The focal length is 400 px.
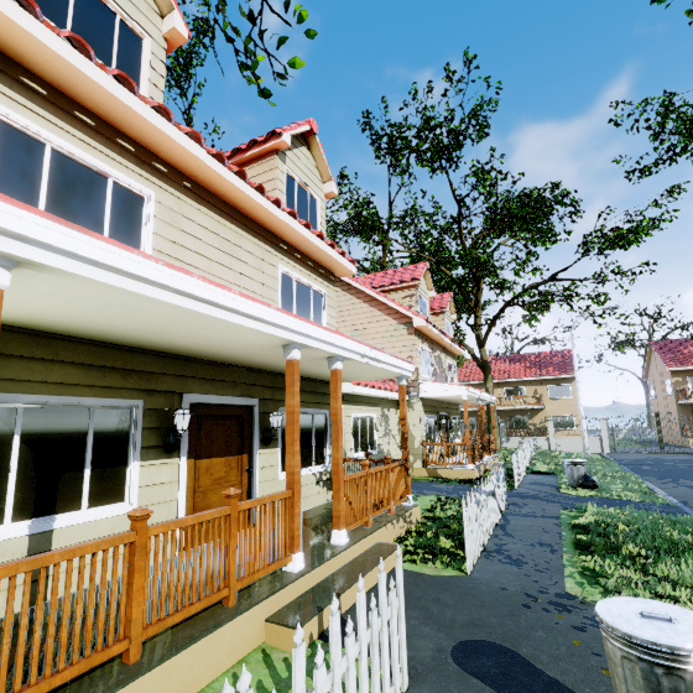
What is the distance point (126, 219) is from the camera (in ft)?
17.4

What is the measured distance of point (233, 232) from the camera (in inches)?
282

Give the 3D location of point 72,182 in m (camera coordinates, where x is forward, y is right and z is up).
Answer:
(4.71, -3.32, 1.98)

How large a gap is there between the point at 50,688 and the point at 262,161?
910cm

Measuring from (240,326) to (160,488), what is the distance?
2.74 meters

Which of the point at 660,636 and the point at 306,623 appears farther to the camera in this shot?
the point at 306,623

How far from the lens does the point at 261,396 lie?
7.32 m

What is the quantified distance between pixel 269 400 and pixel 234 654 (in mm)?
4438

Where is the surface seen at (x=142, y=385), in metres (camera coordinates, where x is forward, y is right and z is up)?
(5.15, -2.72, -0.52)

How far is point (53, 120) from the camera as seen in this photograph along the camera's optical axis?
179 inches

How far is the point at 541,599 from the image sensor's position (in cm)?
498

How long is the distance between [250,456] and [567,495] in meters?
10.0

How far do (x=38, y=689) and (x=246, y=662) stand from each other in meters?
1.77

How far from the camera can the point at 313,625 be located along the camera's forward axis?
3.96 metres

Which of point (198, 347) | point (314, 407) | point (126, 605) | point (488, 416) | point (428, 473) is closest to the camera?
point (126, 605)

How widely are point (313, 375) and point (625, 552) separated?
6150mm

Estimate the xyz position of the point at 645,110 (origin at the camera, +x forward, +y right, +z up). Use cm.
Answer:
(3222, 2298, 1815)

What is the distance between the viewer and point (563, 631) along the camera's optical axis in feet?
13.8

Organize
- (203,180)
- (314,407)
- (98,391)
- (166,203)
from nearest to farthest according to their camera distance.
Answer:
(98,391)
(166,203)
(203,180)
(314,407)

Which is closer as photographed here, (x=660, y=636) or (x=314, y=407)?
(x=660, y=636)

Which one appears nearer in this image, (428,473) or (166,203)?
(166,203)

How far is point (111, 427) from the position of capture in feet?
15.6

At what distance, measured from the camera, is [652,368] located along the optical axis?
139ft
